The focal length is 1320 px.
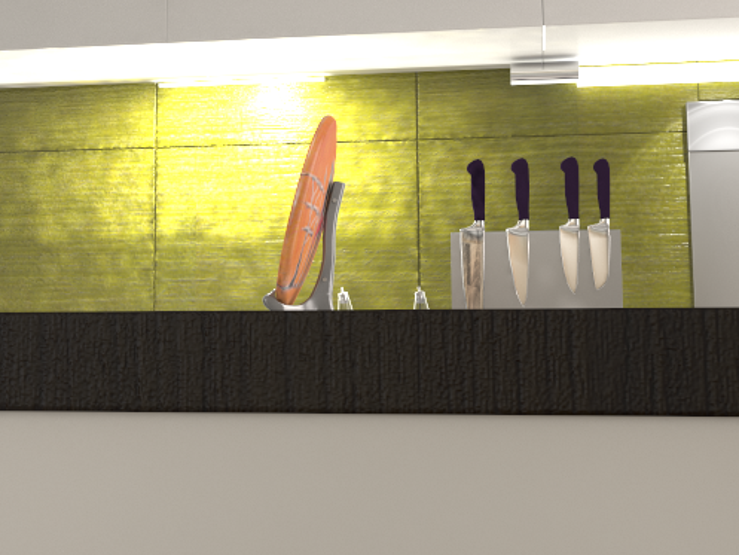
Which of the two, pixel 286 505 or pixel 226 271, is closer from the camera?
pixel 286 505

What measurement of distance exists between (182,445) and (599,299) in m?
1.69

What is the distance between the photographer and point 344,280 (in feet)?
8.30

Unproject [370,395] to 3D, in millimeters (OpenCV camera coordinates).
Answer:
(0, 60, 685)

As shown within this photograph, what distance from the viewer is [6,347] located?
2.33 ft

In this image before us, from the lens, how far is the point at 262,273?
100 inches

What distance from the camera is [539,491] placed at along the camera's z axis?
678 millimetres

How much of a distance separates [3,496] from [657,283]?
74.5 inches

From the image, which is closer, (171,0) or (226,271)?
(171,0)

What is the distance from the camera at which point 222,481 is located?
2.29ft

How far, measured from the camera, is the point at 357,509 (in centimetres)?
69

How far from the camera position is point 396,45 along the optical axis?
7.55ft

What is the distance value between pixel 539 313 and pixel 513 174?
184 centimetres

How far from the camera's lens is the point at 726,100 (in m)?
2.46

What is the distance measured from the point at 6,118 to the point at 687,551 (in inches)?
86.9

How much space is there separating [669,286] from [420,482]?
72.7 inches

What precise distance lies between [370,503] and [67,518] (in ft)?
0.54

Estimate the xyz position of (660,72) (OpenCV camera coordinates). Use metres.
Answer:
(0.53, -0.38, 2.44)

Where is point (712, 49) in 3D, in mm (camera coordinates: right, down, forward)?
(613, -408, 2374)

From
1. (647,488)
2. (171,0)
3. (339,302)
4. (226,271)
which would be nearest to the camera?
(647,488)

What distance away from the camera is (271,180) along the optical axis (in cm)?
256

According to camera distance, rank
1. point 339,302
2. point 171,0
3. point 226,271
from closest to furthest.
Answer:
point 171,0 → point 339,302 → point 226,271
